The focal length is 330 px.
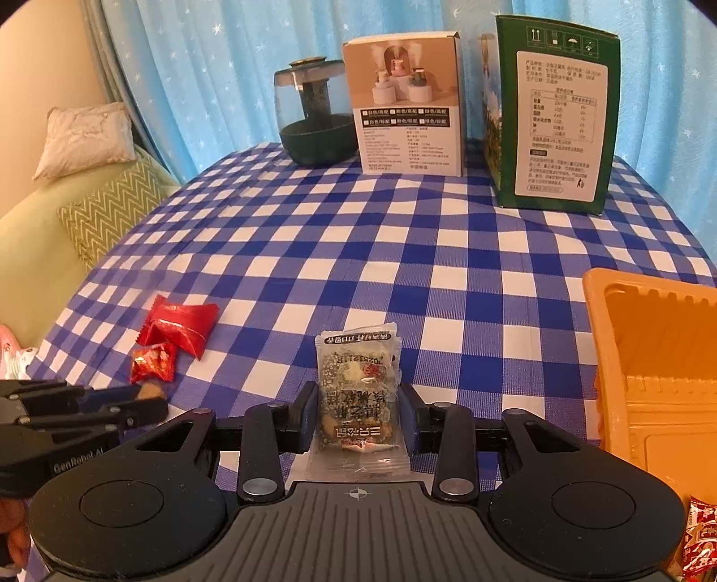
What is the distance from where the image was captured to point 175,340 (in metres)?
0.24

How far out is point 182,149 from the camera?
3.604 feet

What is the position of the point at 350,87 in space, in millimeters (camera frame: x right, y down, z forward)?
(-8, -273, 350)

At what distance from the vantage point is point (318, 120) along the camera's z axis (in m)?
0.45

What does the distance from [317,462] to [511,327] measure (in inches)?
6.32

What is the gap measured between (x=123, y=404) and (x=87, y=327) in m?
0.21

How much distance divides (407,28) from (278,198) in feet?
1.65

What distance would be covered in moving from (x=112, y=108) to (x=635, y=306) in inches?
64.65

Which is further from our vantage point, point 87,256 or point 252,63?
point 87,256

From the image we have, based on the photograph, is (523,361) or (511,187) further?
(511,187)

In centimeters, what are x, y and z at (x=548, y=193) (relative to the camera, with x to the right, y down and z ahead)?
(19.9, -12.1, 29.3)

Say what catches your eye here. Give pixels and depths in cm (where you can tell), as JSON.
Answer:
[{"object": "green box", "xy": [558, 116], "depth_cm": 23.5}, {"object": "red snack packet", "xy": [699, 544]}, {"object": "nut packet", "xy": [359, 394], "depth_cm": 13.6}, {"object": "orange tray", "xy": [663, 358]}, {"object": "brown candy", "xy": [150, 391], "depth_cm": 20.5}]

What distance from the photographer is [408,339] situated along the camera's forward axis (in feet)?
0.74

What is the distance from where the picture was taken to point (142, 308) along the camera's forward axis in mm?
301

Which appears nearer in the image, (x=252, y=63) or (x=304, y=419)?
(x=304, y=419)

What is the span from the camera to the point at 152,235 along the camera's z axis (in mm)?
415

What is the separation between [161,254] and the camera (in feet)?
1.20

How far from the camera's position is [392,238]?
30.6cm
